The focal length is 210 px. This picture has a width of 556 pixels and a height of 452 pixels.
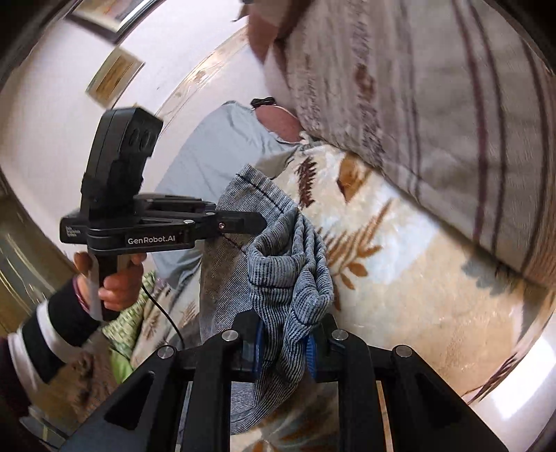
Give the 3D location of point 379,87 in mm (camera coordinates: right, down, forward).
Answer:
(91, -140, 147)

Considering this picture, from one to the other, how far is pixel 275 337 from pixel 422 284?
0.334ft

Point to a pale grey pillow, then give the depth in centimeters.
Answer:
[215, 146], 60.6 centimeters

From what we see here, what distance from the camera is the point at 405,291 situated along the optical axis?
12.7 centimetres

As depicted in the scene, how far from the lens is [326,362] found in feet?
0.226

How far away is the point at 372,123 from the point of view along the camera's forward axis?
0.192 m

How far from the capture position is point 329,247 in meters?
0.223

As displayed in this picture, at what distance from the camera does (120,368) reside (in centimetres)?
52.4

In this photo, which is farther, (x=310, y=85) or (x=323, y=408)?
(x=310, y=85)

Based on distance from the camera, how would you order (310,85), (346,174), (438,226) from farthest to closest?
(310,85) → (346,174) → (438,226)

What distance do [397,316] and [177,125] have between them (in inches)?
41.66

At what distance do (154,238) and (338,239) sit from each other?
17.2cm

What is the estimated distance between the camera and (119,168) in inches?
4.63

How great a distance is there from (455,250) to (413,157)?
77 millimetres

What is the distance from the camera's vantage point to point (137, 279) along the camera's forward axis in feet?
0.543

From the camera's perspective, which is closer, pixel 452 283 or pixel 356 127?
pixel 452 283

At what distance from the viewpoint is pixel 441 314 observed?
3.88 inches

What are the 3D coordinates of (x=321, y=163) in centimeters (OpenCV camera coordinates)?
(7.9, -14.7, 39.7)
